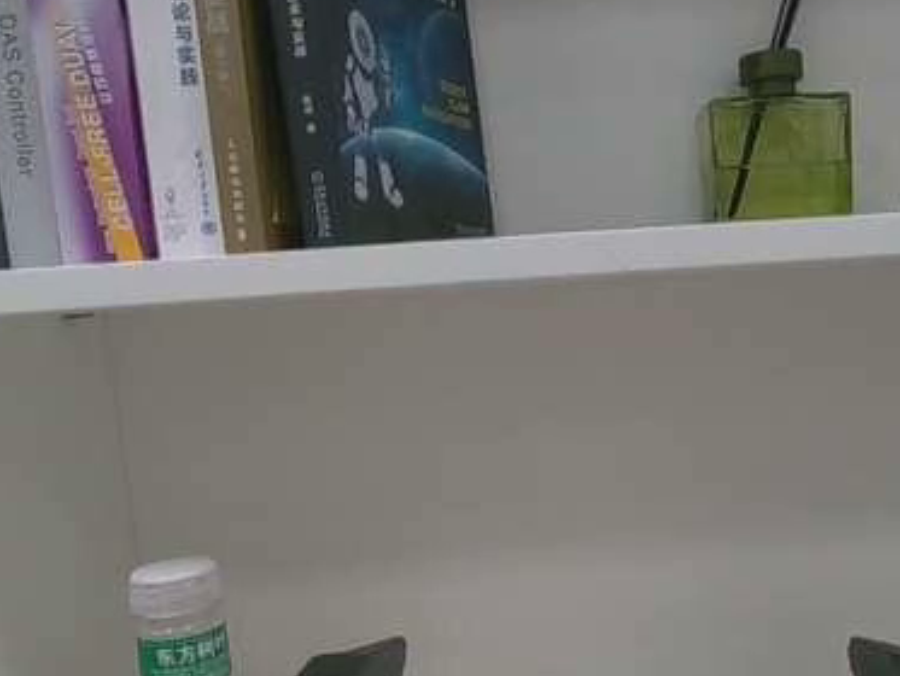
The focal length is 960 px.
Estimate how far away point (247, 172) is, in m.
0.427
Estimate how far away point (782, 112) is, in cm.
59.7
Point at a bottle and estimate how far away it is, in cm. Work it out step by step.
Location: (778, 141)
Endpoints: (703, 136), (850, 130)
Size in the image = √((850 - 703)² + (136 - 130)²) = 147 px
Actual size ≈ 9.3 cm
Depth = focal length × actual size / size in the image = 960 × 9.3 / 147 = 60.7 cm
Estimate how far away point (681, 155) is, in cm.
63.3
